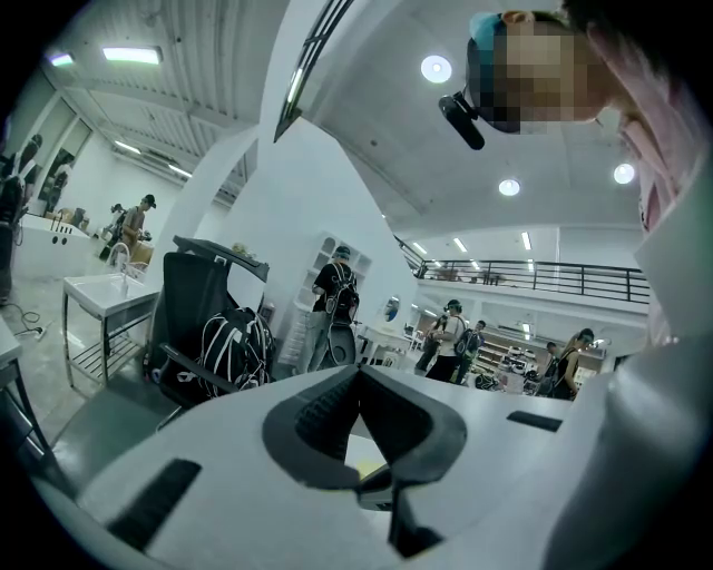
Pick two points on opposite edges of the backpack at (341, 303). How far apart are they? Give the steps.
Actual size ~ 47.6 cm
Edge pixels: (338, 321), (347, 275)
Size in the image = sqrt((347 - 338)**2 + (321 - 275)**2) = 47 px
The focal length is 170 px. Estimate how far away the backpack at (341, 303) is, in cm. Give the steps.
Distance from the camera = focal length * actual size / size in the image = 170 * 47.6 / 47 = 172.2 cm
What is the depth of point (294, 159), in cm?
219.0
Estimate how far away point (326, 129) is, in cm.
443.0
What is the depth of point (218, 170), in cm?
108.1
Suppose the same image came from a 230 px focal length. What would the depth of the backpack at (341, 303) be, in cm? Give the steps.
Distance from the camera = focal length * actual size / size in the image = 230 * 47.6 / 47 = 232.9 cm
